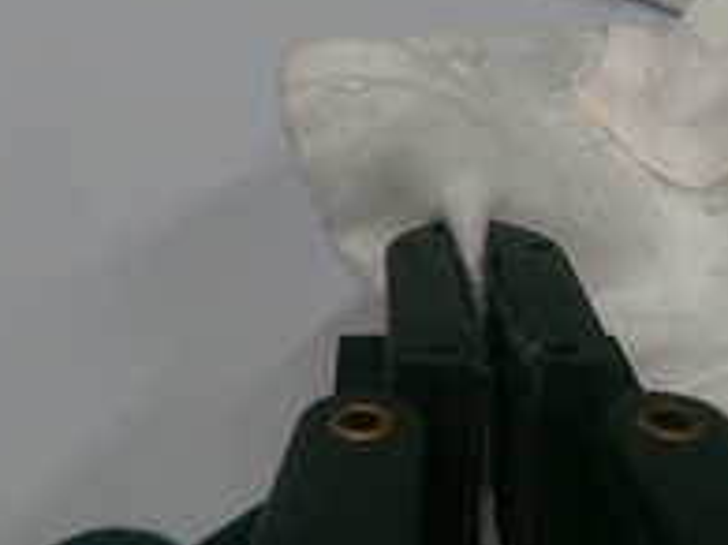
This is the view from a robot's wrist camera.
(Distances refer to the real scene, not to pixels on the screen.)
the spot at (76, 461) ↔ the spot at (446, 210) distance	3.9 inches
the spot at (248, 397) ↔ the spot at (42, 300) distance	2.3 inches
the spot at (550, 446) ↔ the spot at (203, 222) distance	5.7 inches
